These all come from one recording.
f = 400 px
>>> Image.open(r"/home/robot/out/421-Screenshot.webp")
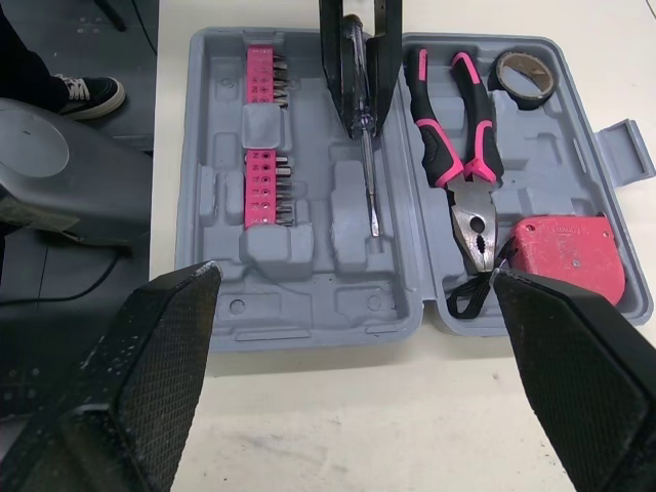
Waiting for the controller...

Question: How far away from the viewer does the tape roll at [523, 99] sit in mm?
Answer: 256 millimeters

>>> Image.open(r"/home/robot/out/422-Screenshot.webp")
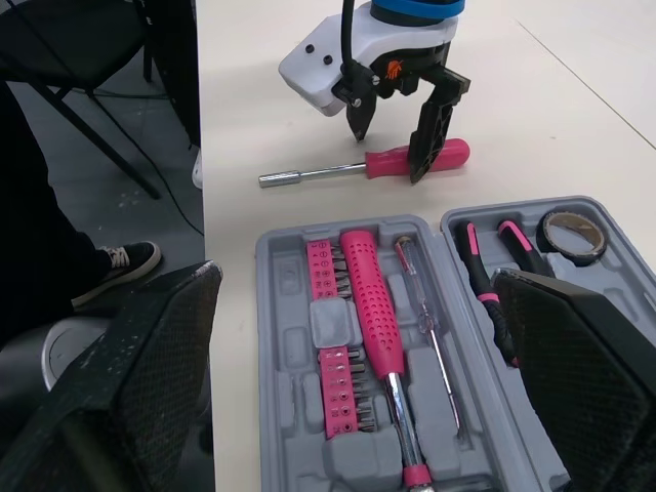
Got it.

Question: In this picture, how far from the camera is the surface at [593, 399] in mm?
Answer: 65 millimeters

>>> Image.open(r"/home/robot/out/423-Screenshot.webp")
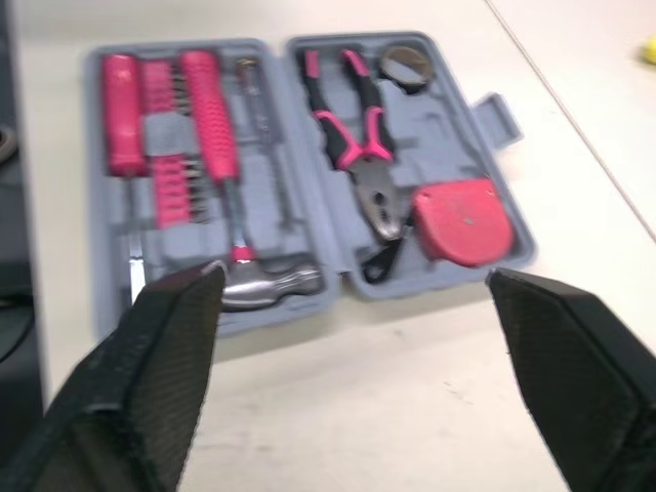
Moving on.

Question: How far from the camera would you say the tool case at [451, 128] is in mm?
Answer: 285 millimeters

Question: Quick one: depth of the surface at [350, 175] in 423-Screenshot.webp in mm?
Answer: 246 millimeters

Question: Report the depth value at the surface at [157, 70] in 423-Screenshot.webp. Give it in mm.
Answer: 253 millimeters

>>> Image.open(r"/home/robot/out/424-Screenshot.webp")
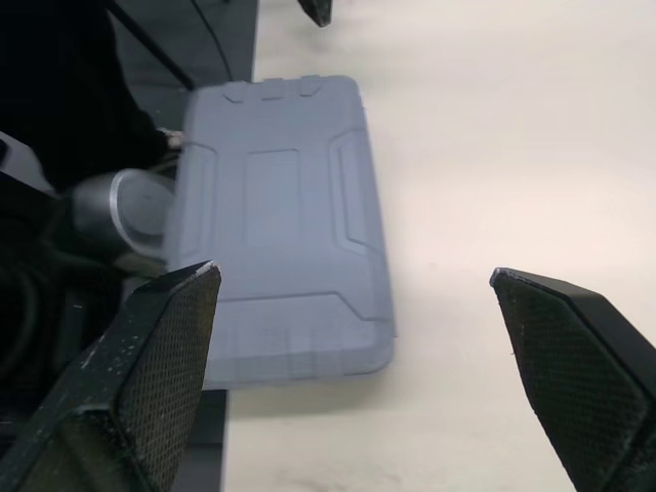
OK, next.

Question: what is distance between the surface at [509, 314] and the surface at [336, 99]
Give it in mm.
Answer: 201 millimeters

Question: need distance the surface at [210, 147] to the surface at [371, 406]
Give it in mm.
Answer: 176 millimeters

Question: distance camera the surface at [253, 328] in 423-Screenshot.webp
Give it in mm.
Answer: 197 millimeters

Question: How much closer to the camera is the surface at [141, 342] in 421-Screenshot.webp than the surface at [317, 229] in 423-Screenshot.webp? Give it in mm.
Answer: 161 millimeters

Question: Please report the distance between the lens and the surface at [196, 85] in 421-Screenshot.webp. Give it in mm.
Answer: 228 millimeters

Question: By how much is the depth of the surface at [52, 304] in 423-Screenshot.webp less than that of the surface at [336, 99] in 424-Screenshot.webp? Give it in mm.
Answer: 53 millimeters

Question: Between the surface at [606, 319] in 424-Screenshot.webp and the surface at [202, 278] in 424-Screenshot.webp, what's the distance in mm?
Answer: 77 millimeters

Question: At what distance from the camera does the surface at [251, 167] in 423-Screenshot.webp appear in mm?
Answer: 235 millimeters

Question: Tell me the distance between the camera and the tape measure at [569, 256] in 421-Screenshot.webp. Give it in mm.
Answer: 212 millimeters

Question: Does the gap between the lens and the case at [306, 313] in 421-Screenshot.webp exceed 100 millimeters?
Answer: Yes

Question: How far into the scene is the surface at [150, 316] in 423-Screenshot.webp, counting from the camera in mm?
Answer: 67 millimeters

